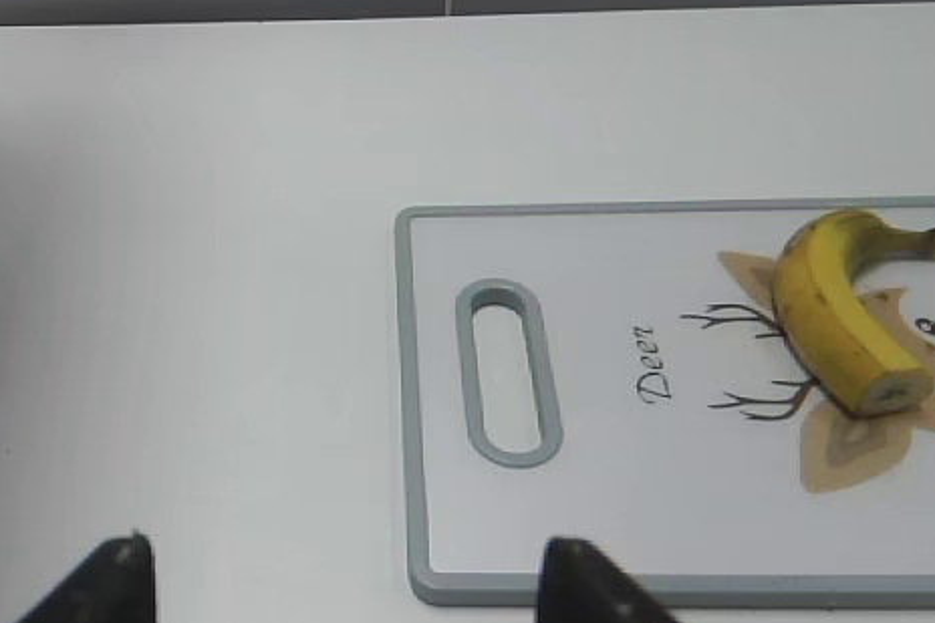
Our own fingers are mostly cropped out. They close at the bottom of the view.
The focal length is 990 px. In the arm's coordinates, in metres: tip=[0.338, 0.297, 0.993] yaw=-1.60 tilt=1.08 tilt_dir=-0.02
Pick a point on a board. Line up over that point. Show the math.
Board: pixel (694, 450)
Spot straight below the gripper: below the image
Gap right in the image: about 0.149 m
Gap up in the image: about 0.188 m
Image right, in the arm's axes = (cos(yaw), sin(yaw)) = (cos(-1.60), sin(-1.60)) = (-0.029, -1.000)
Image up, in the arm's axes = (-sin(yaw), cos(yaw)) = (1.000, -0.029)
Move = gap right * image right + gap up * image up = 0.149 * (-0.029, -1.000) + 0.188 * (1.000, -0.029) = (0.184, -0.154) m
New position = tip + move = (0.338, 0.297) + (0.184, -0.154) = (0.522, 0.143) m
Distance to move = sqrt(0.184^2 + (-0.154)^2) = 0.240 m
Lined up to begin with (within 0.02 m)? 0.240 >= 0.02, so no
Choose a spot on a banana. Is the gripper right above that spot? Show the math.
Banana: pixel (859, 363)
Spot straight below the gripper: below the image
Gap right in the image: about 0.214 m
Gap up in the image: about 0.213 m
Image right, in the arm's axes = (cos(yaw), sin(yaw)) = (cos(-1.60), sin(-1.60)) = (-0.029, -1.000)
Image up, in the arm's axes = (-sin(yaw), cos(yaw)) = (1.000, -0.029)
Move = gap right * image right + gap up * image up = 0.214 * (-0.029, -1.000) + 0.213 * (1.000, -0.029) = (0.207, -0.220) m
New position = tip + move = (0.338, 0.297) + (0.207, -0.220) = (0.545, 0.077) m
Distance to move = sqrt(0.207^2 + (-0.220)^2) = 0.302 m
Lined up (within 0.02 m)? 0.302 >= 0.02, so no
